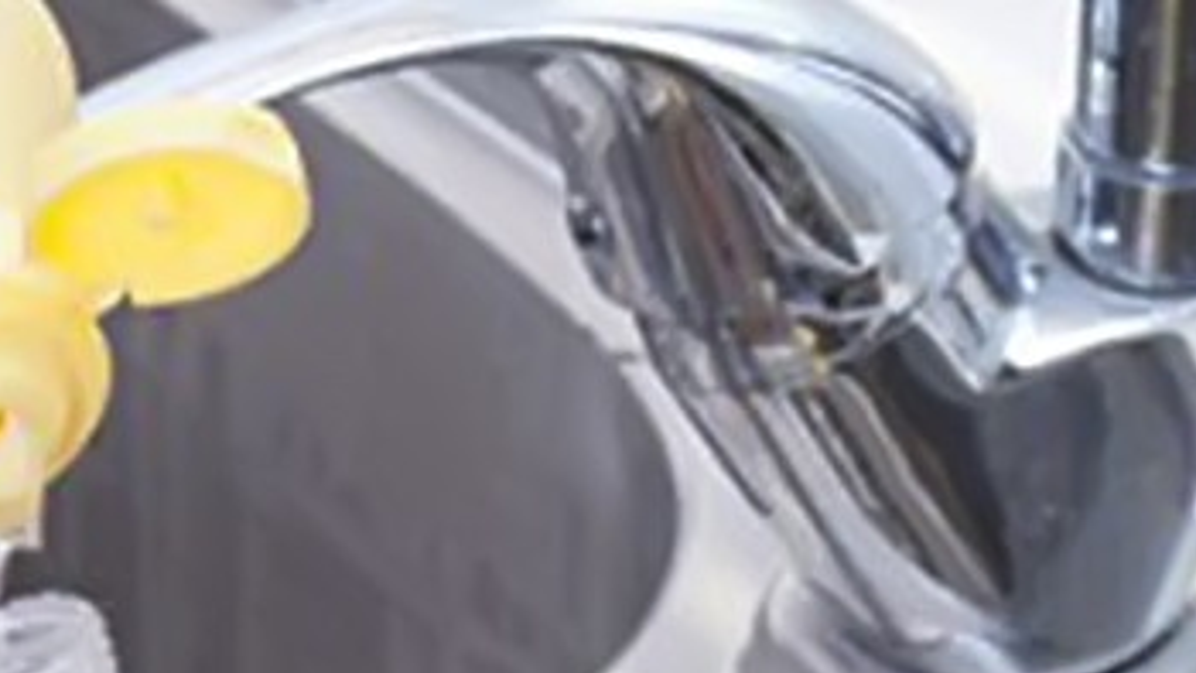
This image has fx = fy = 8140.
> How far is the yellow bottle cap near [169, 203] from me, looking through this camera? Answer in millimeters.
800 millimetres.
> How far back from the lens is the point at [1098, 459]? Answer in millimeters.
1007 millimetres.
> Estimate the camera's range to the point at [603, 524]. Answer in millimeters.
1140 millimetres.
> In three-dimensional space, how far apart are the point at [797, 479] and the yellow bottle cap near [169, 203]? Answer in millimeters.
228 millimetres.
> Please report the distance between the lens and the point at [972, 657]. Answer in millimeters.
1037 millimetres.
> How far back from the lens is the point at [797, 479]? Answer in millimeters.
1015 millimetres.
